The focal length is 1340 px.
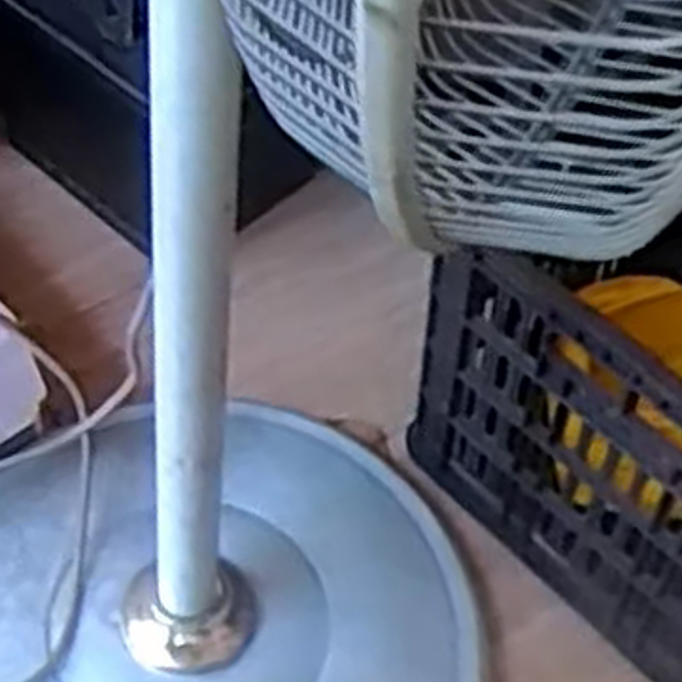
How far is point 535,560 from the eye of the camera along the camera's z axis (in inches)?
37.33

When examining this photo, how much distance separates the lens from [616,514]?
86.5 cm

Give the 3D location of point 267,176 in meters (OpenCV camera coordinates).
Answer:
(-0.066, -0.147, 1.190)

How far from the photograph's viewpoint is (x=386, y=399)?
3.432 ft

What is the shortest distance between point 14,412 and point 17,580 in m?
0.112

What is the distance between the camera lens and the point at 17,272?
1105 millimetres

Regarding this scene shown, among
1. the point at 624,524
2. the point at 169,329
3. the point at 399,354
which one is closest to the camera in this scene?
the point at 169,329

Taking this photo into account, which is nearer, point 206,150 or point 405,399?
point 206,150

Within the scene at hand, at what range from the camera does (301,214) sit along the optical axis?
1155 mm

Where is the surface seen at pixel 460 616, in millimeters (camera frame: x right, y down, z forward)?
(76, 180, 900)

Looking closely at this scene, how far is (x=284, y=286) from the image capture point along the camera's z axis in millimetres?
1121

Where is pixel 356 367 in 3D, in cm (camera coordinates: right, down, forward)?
(1.1, 2.0, 106.7)

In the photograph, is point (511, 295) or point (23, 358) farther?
point (23, 358)

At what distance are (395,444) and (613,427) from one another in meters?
0.247

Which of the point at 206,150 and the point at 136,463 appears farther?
the point at 136,463

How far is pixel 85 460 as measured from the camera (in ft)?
3.124

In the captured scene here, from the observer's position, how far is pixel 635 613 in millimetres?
895

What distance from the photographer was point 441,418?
0.950m

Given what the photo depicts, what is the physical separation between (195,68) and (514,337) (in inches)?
14.46

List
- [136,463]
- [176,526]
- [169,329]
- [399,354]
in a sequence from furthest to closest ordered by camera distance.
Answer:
[399,354] > [136,463] > [176,526] > [169,329]

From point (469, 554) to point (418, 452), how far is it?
0.305 ft

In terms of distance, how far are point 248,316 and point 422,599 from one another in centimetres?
30.8

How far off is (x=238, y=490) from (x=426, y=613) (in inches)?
6.25
